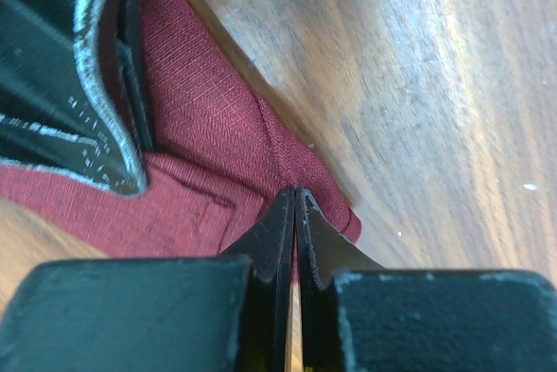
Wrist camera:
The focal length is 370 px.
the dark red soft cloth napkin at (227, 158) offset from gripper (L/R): Left by 3 cm.
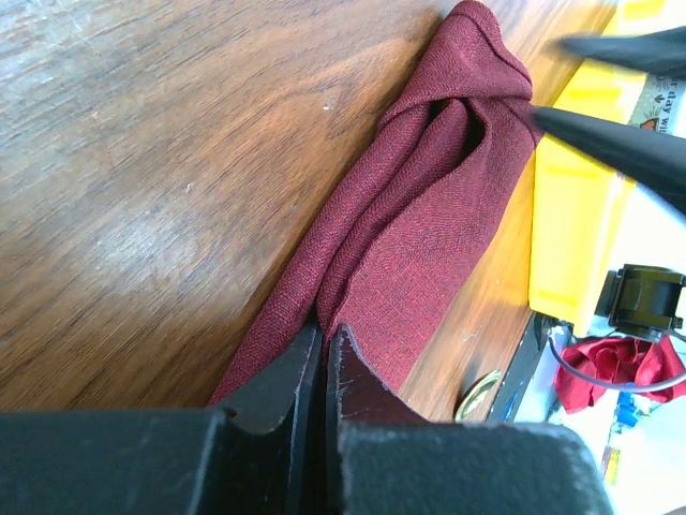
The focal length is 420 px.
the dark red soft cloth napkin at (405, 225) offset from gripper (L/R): Right by 3 cm.
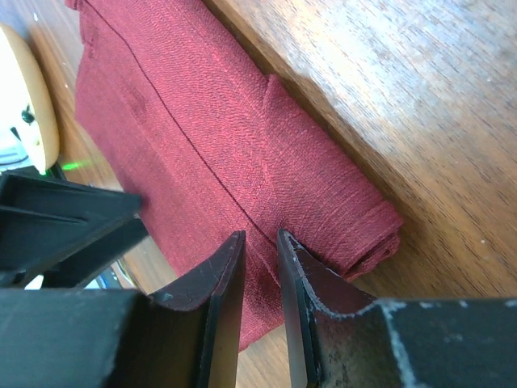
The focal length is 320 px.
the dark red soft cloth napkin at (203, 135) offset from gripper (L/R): Left by 3 cm.
